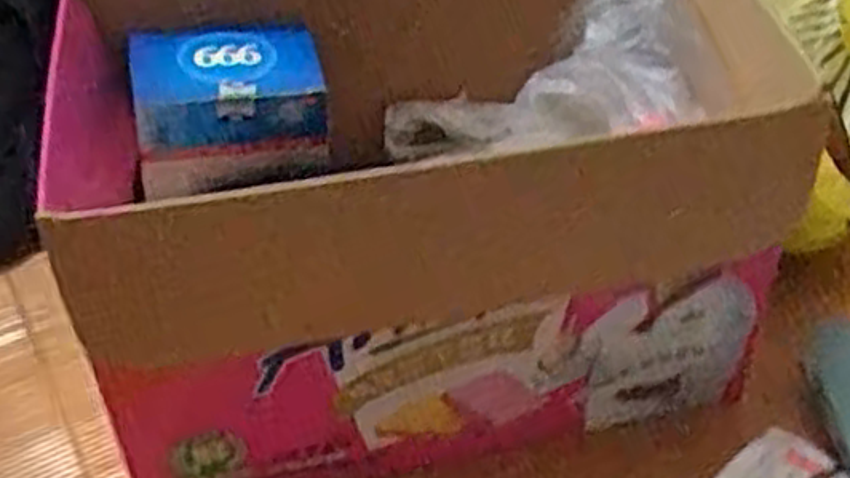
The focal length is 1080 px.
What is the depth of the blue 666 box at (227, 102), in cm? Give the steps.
Endpoints: (133, 112), (327, 112)
Actual size ≈ 8.8 cm
Size in pixels = 327 - 133 = 194 px
Distance from the camera = focal length * actual size / size in pixels = 1080 * 8.8 / 194 = 49.0 cm
